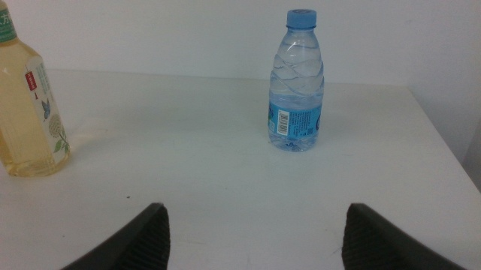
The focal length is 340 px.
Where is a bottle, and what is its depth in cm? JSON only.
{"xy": [296, 91], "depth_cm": 38.2}
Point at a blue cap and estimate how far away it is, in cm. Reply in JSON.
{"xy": [301, 17], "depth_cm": 34.8}
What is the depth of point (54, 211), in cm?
34.0
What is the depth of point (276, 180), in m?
0.377
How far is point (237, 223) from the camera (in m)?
0.321
